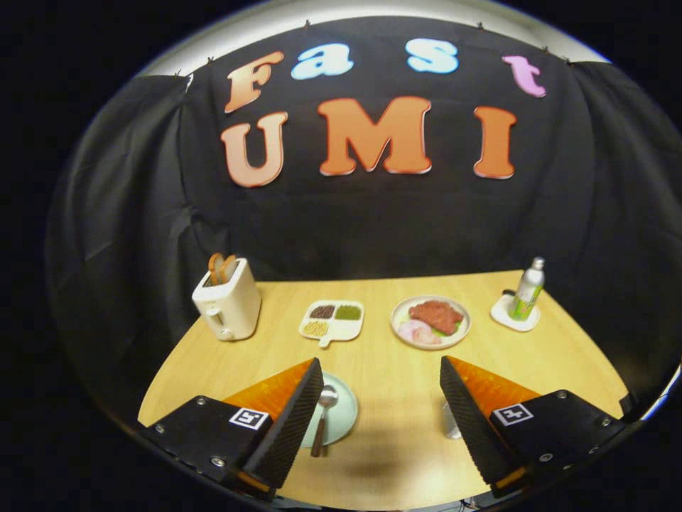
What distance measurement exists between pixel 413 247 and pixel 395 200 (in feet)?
0.630

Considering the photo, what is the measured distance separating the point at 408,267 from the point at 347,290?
23.4 cm

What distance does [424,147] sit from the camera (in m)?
0.599

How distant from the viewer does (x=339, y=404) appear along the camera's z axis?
0.333m

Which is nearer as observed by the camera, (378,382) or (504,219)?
(378,382)

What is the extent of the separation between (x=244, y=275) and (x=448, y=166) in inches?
27.49

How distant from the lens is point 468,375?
0.096 meters

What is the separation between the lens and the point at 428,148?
59.8 centimetres

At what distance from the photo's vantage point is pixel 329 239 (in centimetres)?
79.8

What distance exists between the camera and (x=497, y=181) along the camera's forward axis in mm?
595

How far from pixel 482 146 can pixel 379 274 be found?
2.045ft

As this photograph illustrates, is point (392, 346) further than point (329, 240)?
No

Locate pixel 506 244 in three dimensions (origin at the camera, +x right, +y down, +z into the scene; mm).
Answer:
(586, -56, 685)

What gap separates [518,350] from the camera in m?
0.360

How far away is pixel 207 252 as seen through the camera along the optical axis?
88.6 centimetres

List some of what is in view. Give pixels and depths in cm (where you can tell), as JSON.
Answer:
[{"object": "wire cutlery holder", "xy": [450, 421]}, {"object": "bottle", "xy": [528, 290], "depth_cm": 40.6}, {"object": "table", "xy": [389, 377], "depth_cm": 38.8}, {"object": "cream toaster", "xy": [227, 301], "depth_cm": 48.7}, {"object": "pale green plate", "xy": [342, 412], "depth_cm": 31.4}]

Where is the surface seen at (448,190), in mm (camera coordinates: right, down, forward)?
(328, -240, 649)

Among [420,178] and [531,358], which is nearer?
[531,358]
